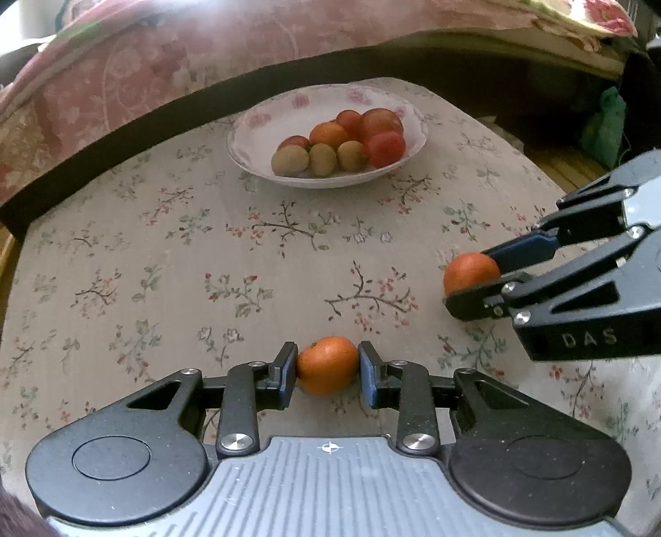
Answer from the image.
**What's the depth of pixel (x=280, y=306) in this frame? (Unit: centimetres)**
~19.2 cm

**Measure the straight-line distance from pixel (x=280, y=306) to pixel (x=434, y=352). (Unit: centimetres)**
~9.8 cm

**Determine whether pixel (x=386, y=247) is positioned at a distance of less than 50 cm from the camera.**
Yes

